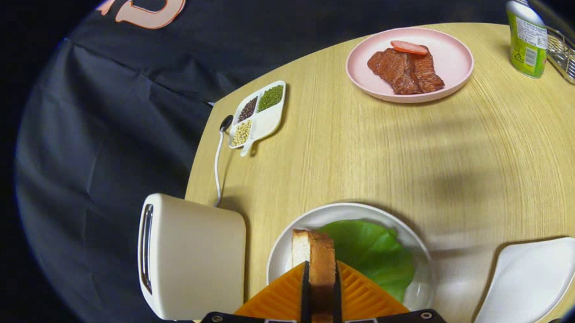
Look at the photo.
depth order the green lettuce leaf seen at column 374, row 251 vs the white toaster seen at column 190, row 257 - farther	the white toaster
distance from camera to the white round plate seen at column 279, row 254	25 centimeters
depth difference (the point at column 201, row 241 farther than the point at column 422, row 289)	12 centimeters
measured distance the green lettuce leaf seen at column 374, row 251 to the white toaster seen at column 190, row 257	23 centimeters
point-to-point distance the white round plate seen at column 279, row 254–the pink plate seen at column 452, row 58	44 centimeters
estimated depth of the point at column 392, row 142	25 centimeters
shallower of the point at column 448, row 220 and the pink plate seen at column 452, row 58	the point at column 448, row 220
